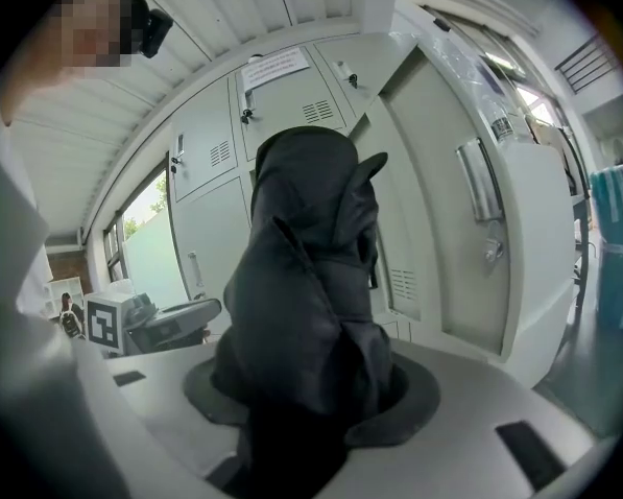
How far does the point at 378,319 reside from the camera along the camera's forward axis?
1.173ft

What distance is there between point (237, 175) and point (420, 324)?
0.539 metres

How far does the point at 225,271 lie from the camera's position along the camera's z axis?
15.61 inches

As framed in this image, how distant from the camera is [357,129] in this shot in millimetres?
276

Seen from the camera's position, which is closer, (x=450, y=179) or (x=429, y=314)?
(x=450, y=179)

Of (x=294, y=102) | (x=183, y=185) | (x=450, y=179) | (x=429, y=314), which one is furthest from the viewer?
(x=183, y=185)

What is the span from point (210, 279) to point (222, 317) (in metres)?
0.119

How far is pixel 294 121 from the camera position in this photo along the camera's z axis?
33.7 centimetres

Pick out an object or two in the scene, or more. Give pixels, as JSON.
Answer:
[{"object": "black folded umbrella", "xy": [307, 283]}]

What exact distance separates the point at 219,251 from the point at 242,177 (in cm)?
20.3

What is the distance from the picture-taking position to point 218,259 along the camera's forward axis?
0.398 m

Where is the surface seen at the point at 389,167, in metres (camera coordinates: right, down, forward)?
(0.135, -0.142, 0.239)

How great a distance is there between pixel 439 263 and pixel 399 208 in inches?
4.54

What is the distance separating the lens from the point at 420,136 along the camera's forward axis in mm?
167

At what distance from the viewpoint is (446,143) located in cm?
13.7

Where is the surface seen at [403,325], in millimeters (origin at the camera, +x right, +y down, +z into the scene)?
(226, 187, 334)

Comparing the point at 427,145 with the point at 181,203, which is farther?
the point at 181,203

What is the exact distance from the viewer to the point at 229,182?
0.375m
